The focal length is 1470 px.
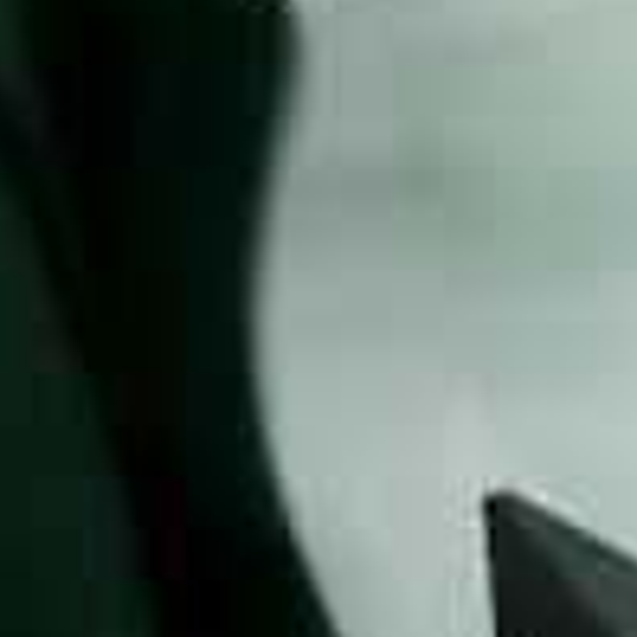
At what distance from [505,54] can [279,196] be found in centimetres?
4.0

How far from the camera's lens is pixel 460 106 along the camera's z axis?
20.9cm

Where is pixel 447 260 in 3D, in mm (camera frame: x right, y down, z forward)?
(18, -8, 212)

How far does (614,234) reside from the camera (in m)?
0.20

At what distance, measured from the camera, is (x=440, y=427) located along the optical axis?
215 mm

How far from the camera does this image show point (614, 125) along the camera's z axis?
0.658 feet

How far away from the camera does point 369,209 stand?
0.708 ft

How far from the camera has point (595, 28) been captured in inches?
7.89

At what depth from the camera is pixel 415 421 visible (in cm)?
21.7

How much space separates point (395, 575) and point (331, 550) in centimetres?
1.1

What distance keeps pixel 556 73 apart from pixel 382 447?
5.9 cm

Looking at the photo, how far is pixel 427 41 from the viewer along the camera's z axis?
0.689 feet

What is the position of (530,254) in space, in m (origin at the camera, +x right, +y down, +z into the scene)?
(0.029, -0.009, 0.207)

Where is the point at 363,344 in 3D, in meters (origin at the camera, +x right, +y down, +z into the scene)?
(0.007, 0.004, 0.218)

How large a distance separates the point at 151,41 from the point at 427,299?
0.06 m

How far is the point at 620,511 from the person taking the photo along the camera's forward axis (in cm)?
20.6

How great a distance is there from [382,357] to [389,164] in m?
0.03

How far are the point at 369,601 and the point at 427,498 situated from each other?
19 millimetres
